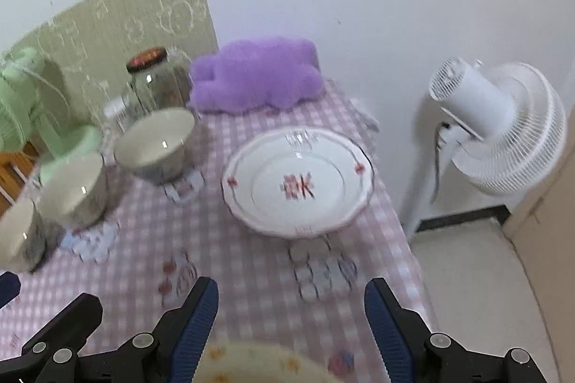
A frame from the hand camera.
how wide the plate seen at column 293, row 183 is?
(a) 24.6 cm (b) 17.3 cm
b
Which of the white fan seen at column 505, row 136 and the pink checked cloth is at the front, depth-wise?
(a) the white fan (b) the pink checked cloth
b
